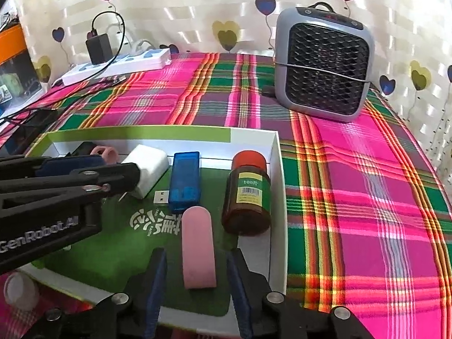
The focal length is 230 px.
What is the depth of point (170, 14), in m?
0.37
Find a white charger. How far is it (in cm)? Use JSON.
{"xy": [152, 161], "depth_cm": 17.5}
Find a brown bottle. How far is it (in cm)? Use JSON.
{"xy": [246, 205], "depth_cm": 12.8}
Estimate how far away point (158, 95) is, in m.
0.29
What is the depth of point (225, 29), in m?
0.38
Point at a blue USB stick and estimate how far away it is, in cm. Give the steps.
Location: (185, 182)
Edges: (170, 182), (200, 182)
Span in the image = 200 - 170 = 30 px
True span: about 2.2 cm
Distance from the camera = focal length * true span / span in the image = 230 * 2.2 / 30 = 16.9 cm
